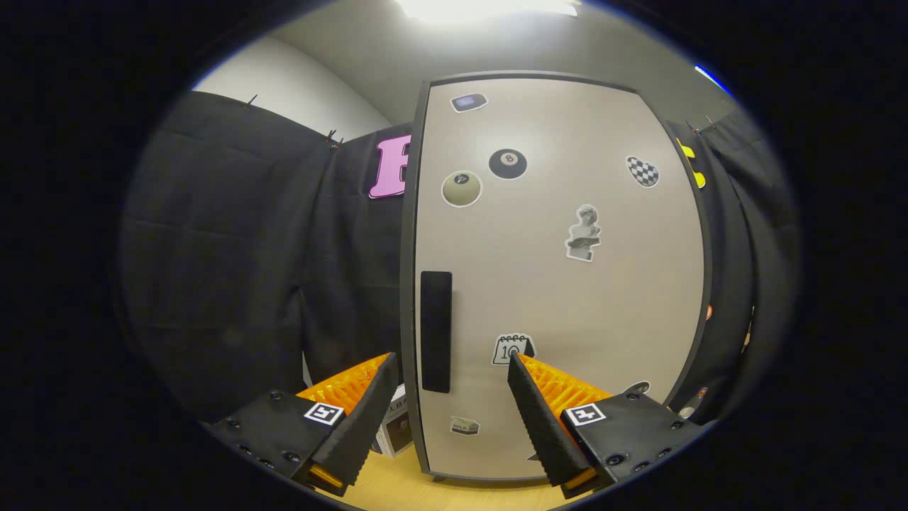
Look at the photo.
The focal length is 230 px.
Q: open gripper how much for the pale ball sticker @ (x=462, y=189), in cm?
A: about 4.5 centimetres
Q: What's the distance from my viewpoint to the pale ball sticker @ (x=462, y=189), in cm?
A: about 24.1 centimetres
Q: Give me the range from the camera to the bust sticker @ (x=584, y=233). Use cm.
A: about 20.8 centimetres
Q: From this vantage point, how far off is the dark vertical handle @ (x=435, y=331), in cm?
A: about 22.8 centimetres
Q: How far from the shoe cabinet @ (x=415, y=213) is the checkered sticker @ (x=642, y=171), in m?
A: about 0.277 metres
